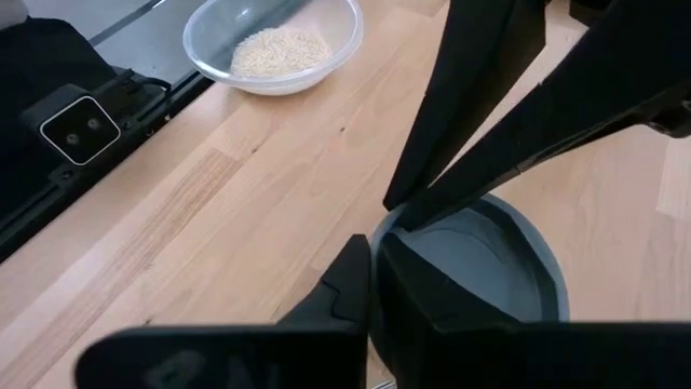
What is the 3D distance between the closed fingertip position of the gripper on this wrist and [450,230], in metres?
0.029

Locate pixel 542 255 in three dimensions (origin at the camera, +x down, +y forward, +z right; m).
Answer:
(0.020, 0.114, 0.065)

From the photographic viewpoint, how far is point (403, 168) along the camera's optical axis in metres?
0.104

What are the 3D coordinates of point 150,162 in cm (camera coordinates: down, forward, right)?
(-2.6, 28.9, -16.2)

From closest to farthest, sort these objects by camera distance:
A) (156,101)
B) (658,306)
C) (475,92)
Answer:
1. (475,92)
2. (658,306)
3. (156,101)

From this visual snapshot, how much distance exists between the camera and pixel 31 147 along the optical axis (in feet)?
1.033

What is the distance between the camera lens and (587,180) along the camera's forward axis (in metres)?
0.262

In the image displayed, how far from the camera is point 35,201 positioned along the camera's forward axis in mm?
267

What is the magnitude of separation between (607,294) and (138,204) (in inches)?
13.05

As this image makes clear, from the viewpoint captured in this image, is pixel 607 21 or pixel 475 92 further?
pixel 475 92

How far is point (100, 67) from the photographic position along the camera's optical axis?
0.512 m

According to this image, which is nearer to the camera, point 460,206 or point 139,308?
point 460,206

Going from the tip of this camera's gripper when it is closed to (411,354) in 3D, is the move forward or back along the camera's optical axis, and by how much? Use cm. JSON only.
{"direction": "back", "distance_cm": 3.6}

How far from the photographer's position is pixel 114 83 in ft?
0.916

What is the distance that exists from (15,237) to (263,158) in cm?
18.6

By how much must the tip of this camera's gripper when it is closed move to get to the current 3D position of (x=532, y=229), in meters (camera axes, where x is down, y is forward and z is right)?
(-0.006, 0.008, 0.053)

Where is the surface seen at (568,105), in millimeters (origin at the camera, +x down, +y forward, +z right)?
(-20, 77, 50)

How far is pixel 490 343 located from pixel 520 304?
8.3 centimetres

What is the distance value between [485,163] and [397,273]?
1.46 inches

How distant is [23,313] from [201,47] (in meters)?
0.237

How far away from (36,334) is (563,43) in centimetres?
49.6

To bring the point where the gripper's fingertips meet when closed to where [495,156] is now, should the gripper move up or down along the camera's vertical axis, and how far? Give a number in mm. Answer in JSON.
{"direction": "up", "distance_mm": 28}

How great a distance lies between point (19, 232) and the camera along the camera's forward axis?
252mm

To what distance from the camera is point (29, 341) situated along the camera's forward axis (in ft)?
0.705

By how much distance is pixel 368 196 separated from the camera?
10.34 inches

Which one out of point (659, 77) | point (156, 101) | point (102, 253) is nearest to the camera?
point (659, 77)

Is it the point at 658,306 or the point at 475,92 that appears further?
the point at 658,306
